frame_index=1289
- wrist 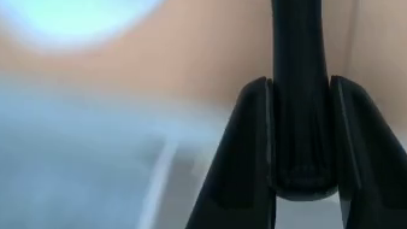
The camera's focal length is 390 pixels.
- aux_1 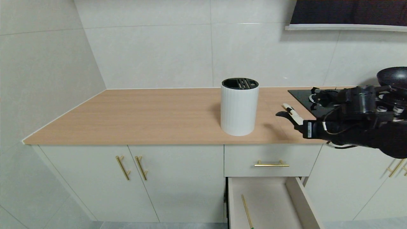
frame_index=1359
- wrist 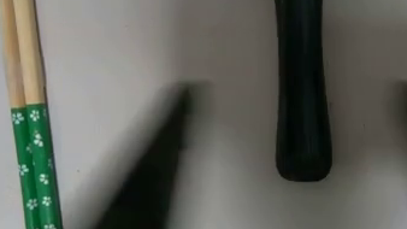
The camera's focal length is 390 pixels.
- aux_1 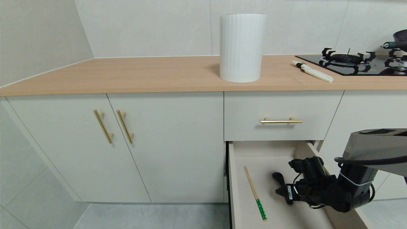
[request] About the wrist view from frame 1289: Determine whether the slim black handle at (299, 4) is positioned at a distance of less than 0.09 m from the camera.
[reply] No.
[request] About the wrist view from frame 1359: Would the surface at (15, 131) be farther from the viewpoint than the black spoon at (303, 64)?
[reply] Yes.
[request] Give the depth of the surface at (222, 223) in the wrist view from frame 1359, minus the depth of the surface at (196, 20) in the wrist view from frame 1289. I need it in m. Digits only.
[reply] -0.098
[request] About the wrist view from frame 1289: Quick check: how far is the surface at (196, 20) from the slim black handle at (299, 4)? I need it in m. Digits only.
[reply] 0.152
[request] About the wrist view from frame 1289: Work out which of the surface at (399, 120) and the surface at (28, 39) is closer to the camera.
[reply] surface at (399, 120)
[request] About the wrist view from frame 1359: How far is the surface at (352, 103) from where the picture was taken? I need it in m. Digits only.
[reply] 0.151
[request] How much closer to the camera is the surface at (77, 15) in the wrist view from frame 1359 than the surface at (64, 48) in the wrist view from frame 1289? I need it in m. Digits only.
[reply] 0.113
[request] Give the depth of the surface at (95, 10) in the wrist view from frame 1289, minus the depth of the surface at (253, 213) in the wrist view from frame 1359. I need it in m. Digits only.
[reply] 0.089
